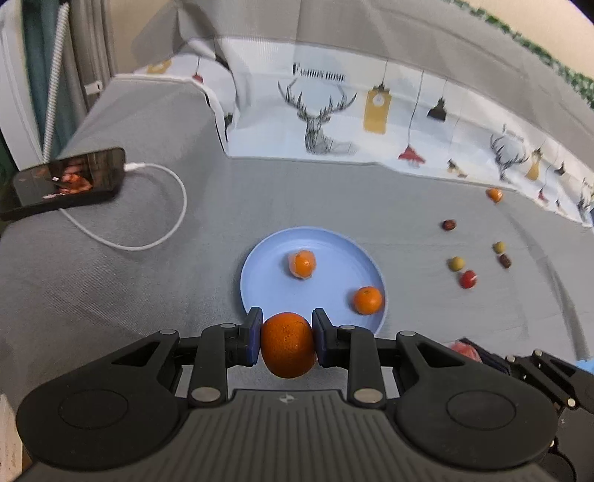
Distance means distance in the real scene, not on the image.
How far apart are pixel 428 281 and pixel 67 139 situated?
958 millimetres

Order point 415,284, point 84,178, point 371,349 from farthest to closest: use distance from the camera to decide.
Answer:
point 415,284 > point 84,178 > point 371,349

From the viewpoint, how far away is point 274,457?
41 mm

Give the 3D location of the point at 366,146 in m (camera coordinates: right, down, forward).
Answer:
(0.182, -0.239, 0.604)

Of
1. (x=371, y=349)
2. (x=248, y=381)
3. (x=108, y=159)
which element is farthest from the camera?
(x=248, y=381)

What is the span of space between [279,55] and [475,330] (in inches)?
25.92

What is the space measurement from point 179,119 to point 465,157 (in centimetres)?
72.3

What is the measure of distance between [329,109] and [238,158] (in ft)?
0.829

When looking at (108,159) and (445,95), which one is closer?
(108,159)

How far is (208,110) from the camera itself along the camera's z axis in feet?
1.370

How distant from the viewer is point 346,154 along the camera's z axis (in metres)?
0.579

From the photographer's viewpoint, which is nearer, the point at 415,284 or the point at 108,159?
the point at 108,159

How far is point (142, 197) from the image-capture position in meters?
0.258

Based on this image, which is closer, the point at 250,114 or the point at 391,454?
the point at 391,454

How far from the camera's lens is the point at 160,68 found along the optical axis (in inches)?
17.84

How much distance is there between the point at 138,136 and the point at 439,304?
0.488 meters

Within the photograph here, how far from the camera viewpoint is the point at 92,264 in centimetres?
19.9

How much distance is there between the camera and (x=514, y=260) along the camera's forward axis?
465 millimetres

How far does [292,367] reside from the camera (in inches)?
4.51

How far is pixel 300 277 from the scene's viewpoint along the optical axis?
0.370m

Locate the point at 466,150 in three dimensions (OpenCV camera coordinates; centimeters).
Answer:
(50.2, -27.5, 63.3)

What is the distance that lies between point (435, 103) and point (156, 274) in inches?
27.72

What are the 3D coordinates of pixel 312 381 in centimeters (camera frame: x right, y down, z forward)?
(2.8, 15.9, 30.0)
